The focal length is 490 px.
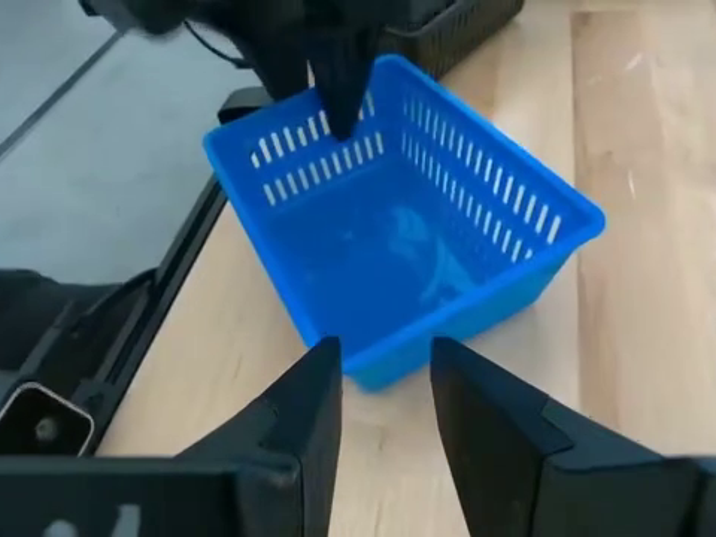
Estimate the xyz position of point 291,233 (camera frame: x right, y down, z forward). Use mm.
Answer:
(-37, -19, 269)

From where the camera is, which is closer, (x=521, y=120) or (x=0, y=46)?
(x=521, y=120)

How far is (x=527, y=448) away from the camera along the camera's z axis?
0.209ft

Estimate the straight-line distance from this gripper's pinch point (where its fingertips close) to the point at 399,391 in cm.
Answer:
9.9

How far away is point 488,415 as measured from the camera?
0.248ft

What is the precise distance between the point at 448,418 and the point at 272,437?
43 mm

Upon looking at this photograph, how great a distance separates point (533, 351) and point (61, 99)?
7.639 ft

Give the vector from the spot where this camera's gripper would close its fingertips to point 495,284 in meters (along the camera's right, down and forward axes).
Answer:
(0.041, -0.014, 0.065)

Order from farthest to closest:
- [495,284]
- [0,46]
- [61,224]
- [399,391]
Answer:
[0,46] > [61,224] > [399,391] > [495,284]

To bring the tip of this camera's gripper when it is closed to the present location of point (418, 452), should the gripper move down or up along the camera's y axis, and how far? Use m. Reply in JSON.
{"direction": "down", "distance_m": 0.051}

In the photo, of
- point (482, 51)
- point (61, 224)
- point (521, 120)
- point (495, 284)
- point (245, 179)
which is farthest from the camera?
point (61, 224)

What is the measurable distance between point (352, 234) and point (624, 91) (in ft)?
0.636

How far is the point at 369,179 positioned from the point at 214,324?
0.399 ft

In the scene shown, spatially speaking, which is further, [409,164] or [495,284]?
[409,164]

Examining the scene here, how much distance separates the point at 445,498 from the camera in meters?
0.175

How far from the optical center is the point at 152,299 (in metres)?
0.253

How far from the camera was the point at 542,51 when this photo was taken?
34.0cm

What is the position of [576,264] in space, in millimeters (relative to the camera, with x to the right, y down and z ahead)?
(102, -2, 228)

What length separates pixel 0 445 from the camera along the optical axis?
165mm

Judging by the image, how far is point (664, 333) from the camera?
0.659ft

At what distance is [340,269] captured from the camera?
0.248 metres

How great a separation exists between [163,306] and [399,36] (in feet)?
0.703

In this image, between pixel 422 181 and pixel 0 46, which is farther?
pixel 0 46

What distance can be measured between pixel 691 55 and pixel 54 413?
0.403m

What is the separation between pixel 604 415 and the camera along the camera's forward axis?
0.184 meters

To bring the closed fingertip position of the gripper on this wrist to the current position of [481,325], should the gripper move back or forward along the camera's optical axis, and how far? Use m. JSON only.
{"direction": "forward", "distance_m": 0.098}

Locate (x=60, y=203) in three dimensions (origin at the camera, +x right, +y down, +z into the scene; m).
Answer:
(-0.966, -0.211, 1.543)
